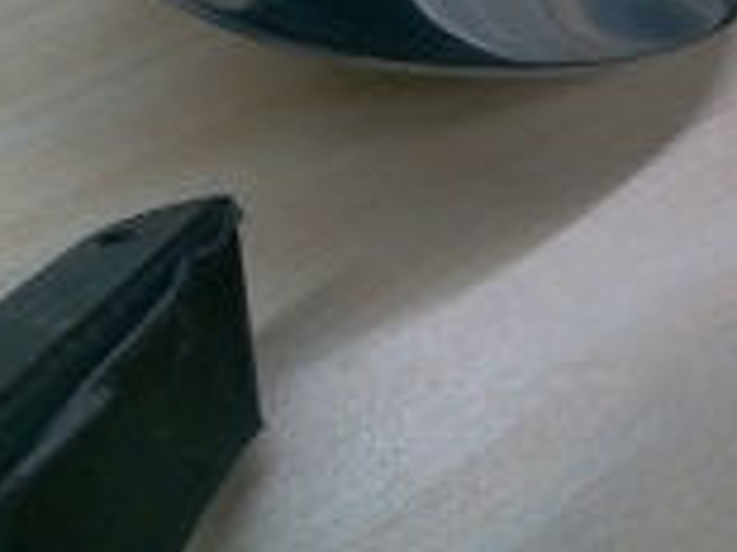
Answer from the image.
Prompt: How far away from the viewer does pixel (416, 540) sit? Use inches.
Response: ~4.2 inches.

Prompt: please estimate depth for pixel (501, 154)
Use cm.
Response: ~12.3 centimeters.

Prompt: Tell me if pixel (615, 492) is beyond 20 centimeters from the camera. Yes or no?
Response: No.

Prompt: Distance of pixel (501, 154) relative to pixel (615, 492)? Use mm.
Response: ~41 millimeters.

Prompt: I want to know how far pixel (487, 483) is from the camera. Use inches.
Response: ~4.3 inches.

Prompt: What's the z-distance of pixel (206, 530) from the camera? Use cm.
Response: ~10.7 centimeters.

